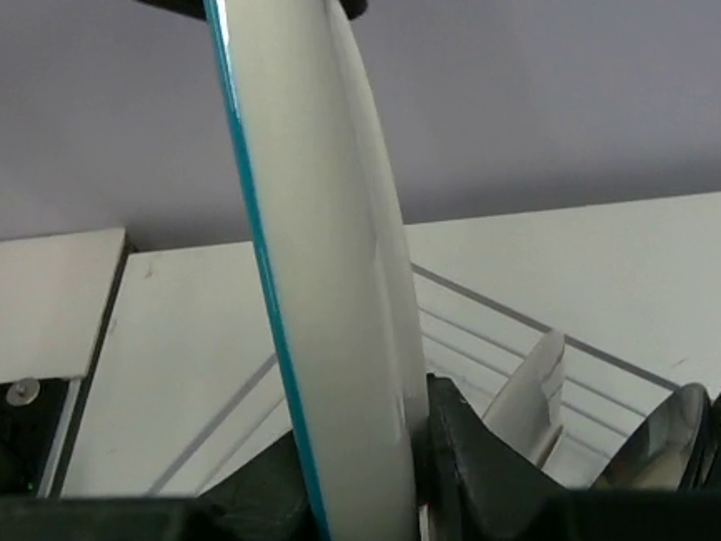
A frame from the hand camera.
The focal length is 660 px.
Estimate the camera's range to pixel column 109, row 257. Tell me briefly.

69.3 cm, roughly.

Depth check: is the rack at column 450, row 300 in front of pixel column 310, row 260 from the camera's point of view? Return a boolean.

false

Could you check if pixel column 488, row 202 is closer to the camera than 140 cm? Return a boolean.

true

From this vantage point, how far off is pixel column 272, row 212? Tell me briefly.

7.8 cm or so.

